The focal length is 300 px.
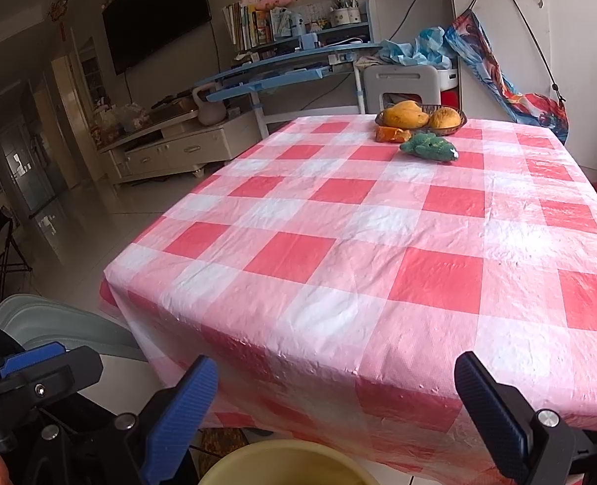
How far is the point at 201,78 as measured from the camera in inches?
71.12

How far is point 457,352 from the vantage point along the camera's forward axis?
130 millimetres

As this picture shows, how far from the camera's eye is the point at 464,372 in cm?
9.0

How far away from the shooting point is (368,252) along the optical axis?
0.214 metres

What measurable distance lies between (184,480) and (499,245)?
0.425 metres

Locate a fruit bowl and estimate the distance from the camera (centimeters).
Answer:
(420,118), 40.3 centimeters

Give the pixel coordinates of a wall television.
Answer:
(157, 8)

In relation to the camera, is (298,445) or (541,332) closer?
(541,332)

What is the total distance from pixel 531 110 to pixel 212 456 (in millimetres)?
1448

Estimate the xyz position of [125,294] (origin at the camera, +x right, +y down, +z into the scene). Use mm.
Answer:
(-172, 46, 261)

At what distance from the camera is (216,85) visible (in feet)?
4.197

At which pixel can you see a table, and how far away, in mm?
[435,258], 191 mm

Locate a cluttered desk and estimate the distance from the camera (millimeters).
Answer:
[287, 66], 1087 millimeters

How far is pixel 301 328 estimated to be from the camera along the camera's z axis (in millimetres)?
170

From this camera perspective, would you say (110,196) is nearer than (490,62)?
No

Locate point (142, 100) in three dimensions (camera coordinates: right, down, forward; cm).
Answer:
(-135.8, -123.7, 215.8)

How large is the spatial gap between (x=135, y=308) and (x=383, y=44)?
4.251 ft

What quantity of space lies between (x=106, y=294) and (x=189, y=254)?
0.474ft

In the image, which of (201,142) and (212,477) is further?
(201,142)

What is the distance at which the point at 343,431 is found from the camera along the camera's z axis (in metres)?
0.219

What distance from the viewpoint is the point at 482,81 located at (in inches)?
35.74
